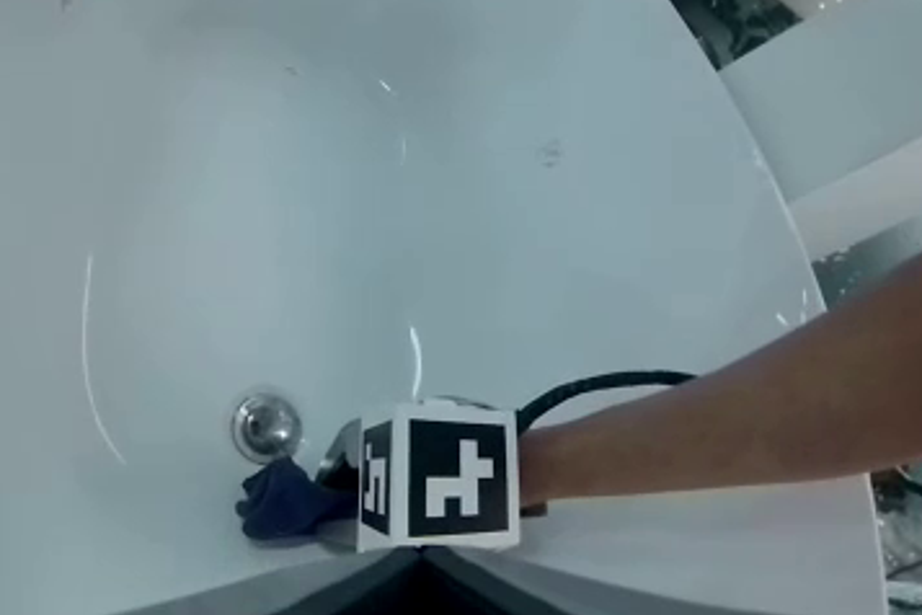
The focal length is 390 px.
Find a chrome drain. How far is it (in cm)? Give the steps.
Pixel: (267, 425)
Edge pixels: (231, 427), (300, 427)
Apparent span = 300 − 231 = 69 px
Actual span ≈ 6.8 cm
Depth = focal length × actual span / apparent span = 390 × 6.8 / 69 = 38.4 cm
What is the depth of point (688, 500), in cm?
27.2
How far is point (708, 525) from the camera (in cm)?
25.4
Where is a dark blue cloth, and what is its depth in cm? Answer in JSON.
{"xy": [285, 500], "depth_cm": 29.0}
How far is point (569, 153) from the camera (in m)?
0.43
